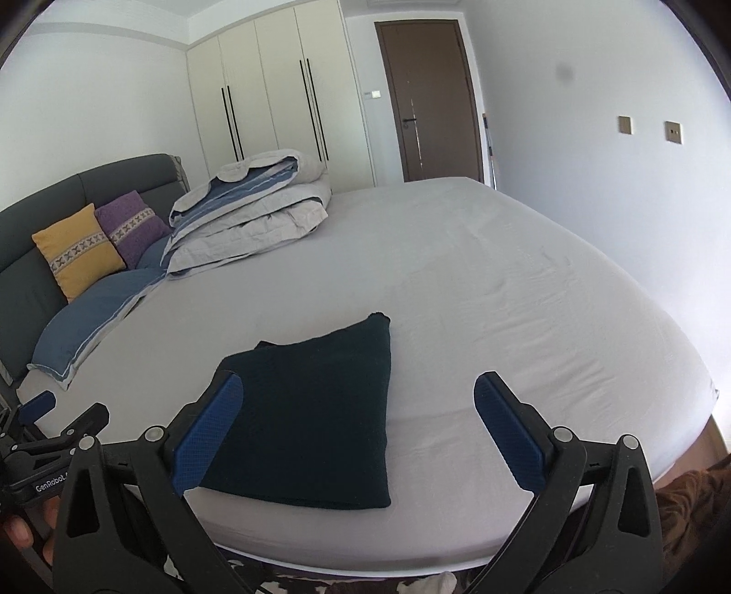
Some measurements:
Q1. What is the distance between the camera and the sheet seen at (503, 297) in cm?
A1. Roughly 50.8 cm from the viewpoint.

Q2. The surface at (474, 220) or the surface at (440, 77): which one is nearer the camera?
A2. The surface at (474, 220) is the nearer one.

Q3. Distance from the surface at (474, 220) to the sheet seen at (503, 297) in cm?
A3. Around 47.0 cm, point to point.

